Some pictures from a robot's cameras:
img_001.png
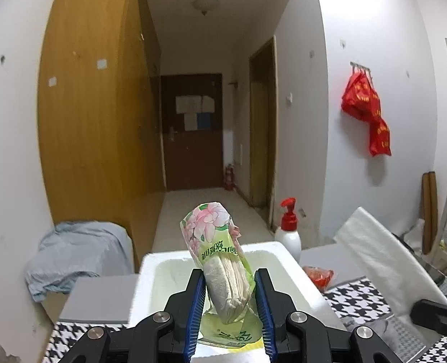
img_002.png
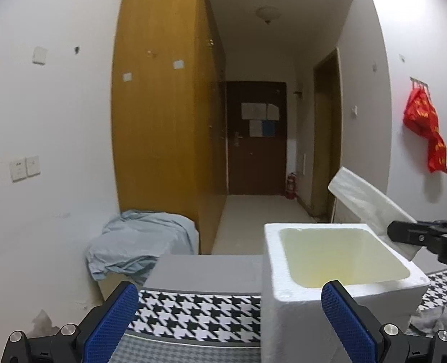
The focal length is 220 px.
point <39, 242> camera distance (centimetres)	71.0
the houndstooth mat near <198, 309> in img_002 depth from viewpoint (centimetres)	34.6
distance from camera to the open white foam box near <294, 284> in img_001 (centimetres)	19.7
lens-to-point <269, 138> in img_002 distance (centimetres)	380.0
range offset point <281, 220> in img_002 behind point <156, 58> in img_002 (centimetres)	152.0
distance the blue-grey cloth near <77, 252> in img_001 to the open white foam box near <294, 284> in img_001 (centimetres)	118.2
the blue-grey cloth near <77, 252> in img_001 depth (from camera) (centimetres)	96.0
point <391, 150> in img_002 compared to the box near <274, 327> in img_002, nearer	box near <274, 327> in img_002
